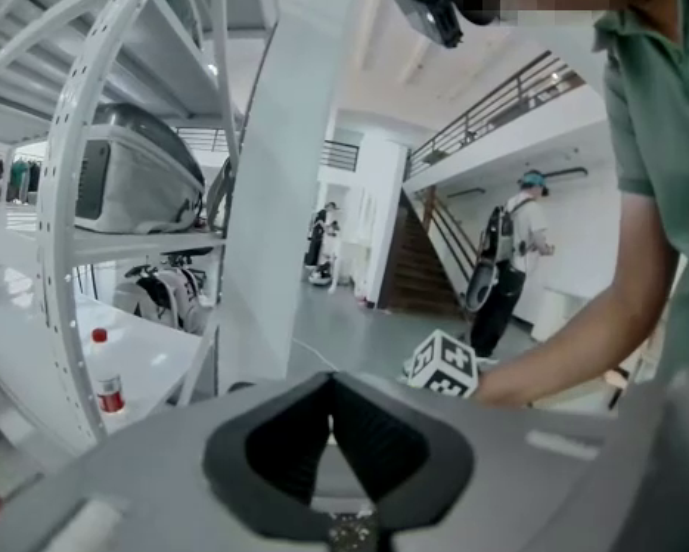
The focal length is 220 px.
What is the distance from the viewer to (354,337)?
6.365 ft

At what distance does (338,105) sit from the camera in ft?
19.616

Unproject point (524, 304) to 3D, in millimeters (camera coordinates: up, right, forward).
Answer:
(-510, 3084, 3286)

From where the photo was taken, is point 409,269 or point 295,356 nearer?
point 295,356

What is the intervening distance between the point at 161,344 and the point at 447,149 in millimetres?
6368

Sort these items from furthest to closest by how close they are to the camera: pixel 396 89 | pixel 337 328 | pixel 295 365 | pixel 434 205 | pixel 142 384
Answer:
pixel 396 89 > pixel 434 205 > pixel 337 328 > pixel 295 365 > pixel 142 384

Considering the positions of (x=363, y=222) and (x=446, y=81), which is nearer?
(x=363, y=222)

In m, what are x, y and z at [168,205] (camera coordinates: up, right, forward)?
(0.176, -0.439, 0.441)

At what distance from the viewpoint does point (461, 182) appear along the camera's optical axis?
14.787ft

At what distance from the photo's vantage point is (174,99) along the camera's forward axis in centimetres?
46.2

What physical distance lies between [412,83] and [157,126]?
8.535 metres

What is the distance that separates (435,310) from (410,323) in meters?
0.766

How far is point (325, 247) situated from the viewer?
4760 millimetres

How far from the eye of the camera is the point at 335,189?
21.725 ft

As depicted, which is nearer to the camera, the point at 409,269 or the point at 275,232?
the point at 275,232

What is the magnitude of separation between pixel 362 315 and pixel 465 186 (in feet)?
14.034

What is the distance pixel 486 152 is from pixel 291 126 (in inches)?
156.78

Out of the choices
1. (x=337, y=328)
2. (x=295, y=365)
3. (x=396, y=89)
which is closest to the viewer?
(x=295, y=365)

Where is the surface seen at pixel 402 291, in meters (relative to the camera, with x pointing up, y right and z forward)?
(-0.229, 0.845, 3.229)

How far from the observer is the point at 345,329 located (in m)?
2.047

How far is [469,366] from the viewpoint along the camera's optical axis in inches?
11.86

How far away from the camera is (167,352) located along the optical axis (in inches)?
21.95

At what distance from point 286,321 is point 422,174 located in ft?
19.170
